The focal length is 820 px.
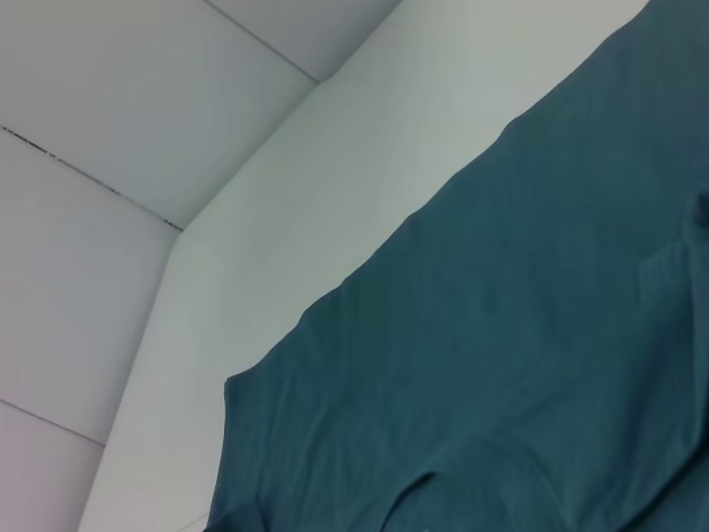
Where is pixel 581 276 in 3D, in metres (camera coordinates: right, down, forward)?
(0.122, 0.005, 0.446)

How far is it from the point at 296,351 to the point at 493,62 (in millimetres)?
295

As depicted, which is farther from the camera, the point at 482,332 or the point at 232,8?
the point at 232,8

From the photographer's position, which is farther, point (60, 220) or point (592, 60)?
point (60, 220)

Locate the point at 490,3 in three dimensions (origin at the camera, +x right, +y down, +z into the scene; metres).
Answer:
(0.124, -0.239, 0.750)

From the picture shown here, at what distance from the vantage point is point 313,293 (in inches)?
29.51

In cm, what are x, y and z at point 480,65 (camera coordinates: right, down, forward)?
(10.6, -17.0, 69.8)

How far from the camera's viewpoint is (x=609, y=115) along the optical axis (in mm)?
501

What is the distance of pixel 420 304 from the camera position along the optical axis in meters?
0.574

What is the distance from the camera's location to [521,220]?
0.521 meters

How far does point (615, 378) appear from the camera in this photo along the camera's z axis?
38.7 cm

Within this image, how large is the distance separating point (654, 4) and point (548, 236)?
16.5cm

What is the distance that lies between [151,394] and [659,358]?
76.3 centimetres

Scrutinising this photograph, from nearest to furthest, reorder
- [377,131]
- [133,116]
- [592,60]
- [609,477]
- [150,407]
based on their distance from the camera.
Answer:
1. [609,477]
2. [592,60]
3. [377,131]
4. [150,407]
5. [133,116]

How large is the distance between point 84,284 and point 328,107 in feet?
1.475

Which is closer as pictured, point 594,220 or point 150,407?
point 594,220

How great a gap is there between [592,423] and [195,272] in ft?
2.753

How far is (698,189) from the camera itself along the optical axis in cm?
40.3

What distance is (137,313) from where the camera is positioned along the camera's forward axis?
47.53 inches

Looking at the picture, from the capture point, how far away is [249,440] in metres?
0.696

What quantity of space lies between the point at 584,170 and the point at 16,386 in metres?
0.828

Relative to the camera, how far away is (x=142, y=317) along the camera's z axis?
3.976 feet

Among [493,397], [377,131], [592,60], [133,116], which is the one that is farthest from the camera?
[133,116]
